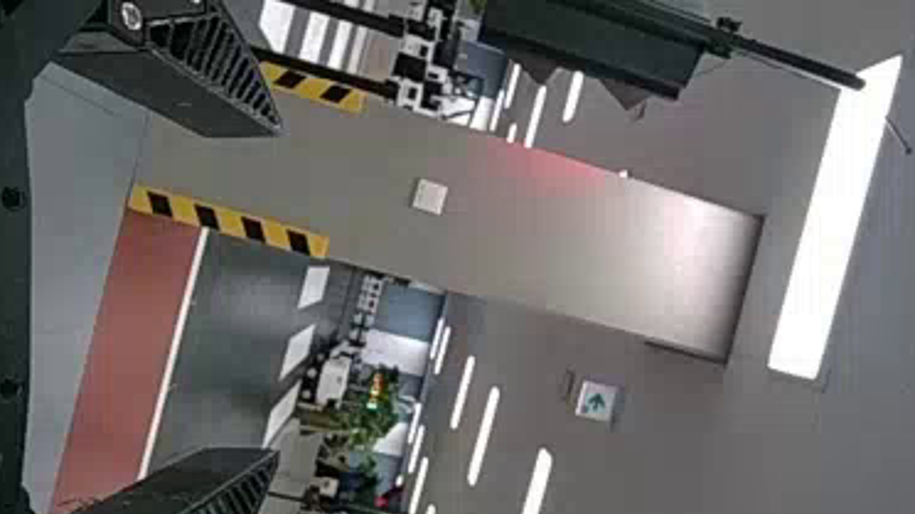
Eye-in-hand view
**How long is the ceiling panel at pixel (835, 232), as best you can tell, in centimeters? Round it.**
Roughly 120 cm.

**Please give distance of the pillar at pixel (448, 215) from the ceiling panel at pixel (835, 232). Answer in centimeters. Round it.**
Somewhere around 148 cm.

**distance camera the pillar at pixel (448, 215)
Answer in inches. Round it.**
About 87 in.

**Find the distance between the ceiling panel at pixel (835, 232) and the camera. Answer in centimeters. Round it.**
Approximately 198 cm.

